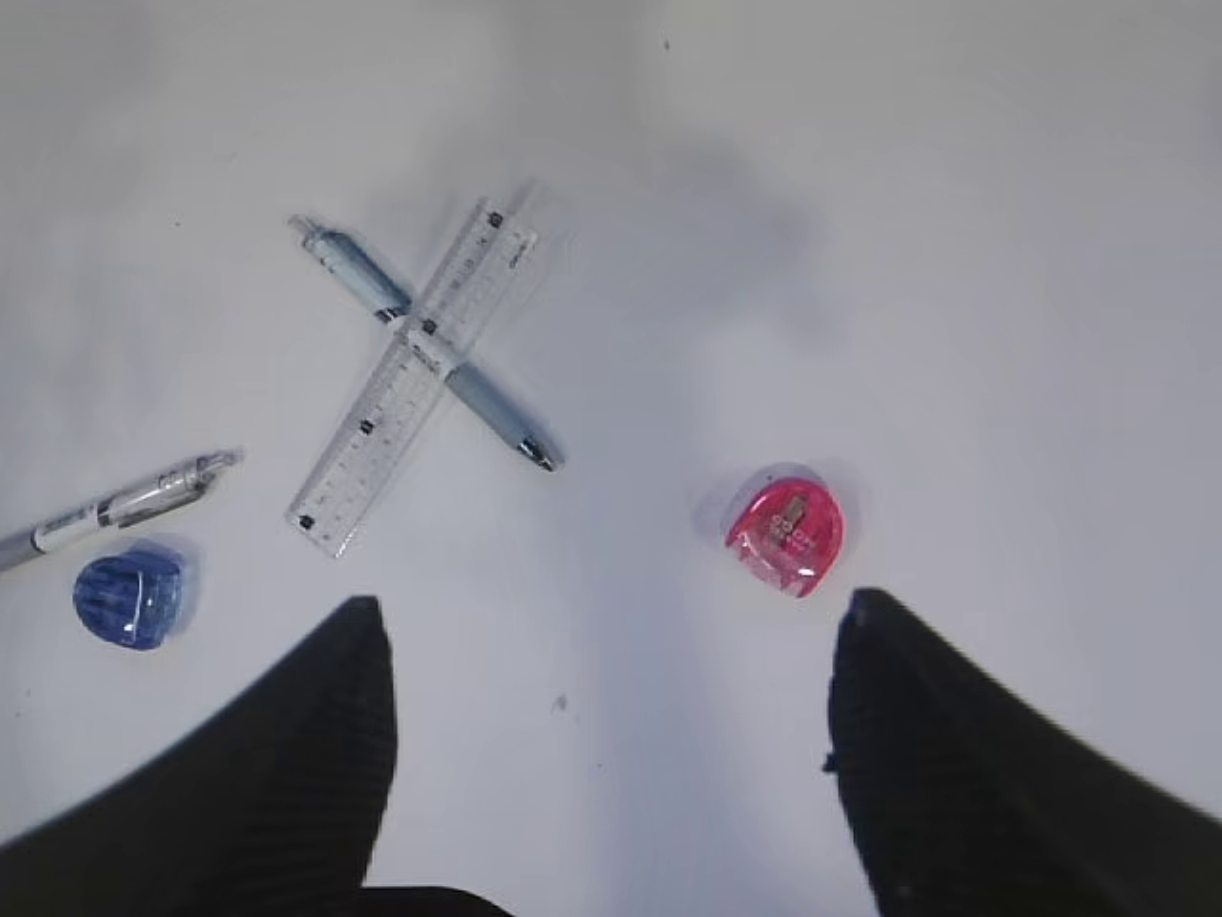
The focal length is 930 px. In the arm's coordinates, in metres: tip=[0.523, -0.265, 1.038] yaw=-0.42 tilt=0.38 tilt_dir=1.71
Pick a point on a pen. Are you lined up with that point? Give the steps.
Pen: at (333, 247)
Going straight down, the gripper lands at: (726, 422)
Offset right in the image ≈ -0.160 m
Offset up in the image ≈ 0.070 m
Image right, in the arm's axes = (cos(yaw), sin(yaw)) = (cos(-0.42), sin(-0.42)) = (0.913, -0.408)
Image up, in the arm's axes = (-sin(yaw), cos(yaw)) = (0.408, 0.913)
Move = offset right × image right + offset up × image up = -0.160 × (0.913, -0.408) + 0.070 × (0.408, 0.913) = (-0.118, 0.129) m
New position = tip + move = (0.523, -0.265) + (-0.118, 0.129) = (0.405, -0.136) m
Length of the move = √((-0.118)² + 0.129²) = 0.175 m
Lined up (within 0.02 m)? 0.175 ≥ 0.02, so no
